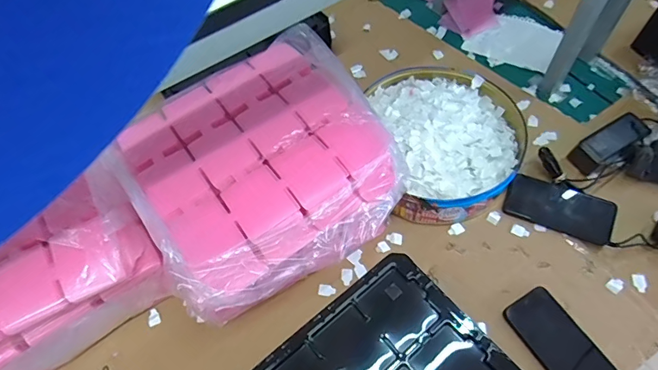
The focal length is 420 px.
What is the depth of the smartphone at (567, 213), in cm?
71.1
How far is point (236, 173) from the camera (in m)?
0.579
